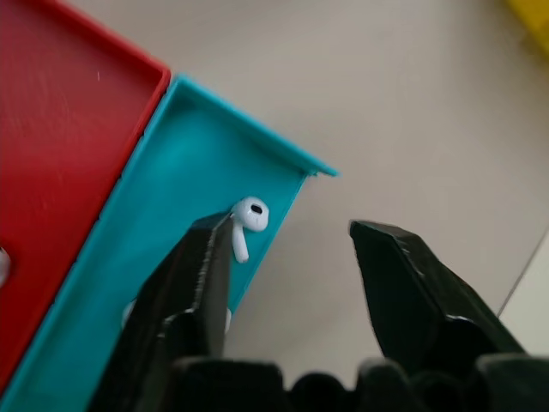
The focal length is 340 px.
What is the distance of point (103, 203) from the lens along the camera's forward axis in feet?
0.404

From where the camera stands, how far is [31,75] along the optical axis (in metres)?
0.114

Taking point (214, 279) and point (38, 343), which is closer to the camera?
point (214, 279)

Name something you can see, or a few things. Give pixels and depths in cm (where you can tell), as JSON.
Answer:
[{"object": "earbud", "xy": [247, 220], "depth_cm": 14.0}, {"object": "teal tray", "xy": [164, 222]}]

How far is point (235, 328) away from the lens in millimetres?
149

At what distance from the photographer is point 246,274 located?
0.489 ft

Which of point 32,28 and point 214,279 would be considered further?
point 32,28

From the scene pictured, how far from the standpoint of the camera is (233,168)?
14.3 cm

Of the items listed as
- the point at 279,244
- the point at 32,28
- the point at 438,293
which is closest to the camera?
the point at 438,293

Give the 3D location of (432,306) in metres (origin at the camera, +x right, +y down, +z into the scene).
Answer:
(0.031, 0.019, 0.064)

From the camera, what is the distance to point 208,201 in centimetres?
14.1

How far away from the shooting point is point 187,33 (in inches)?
5.00

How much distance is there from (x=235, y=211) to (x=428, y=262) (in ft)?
0.280

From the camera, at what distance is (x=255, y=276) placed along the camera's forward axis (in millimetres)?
150

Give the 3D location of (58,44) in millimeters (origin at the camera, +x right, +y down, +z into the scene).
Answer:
(-72, -55, 114)

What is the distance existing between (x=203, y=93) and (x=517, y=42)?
181mm

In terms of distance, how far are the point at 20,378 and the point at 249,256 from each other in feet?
0.293
